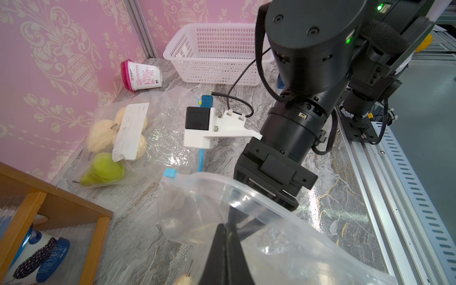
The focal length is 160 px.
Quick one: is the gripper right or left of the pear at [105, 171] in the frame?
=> right
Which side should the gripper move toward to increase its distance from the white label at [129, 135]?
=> right
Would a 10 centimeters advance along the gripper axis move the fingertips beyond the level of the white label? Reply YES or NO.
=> NO.
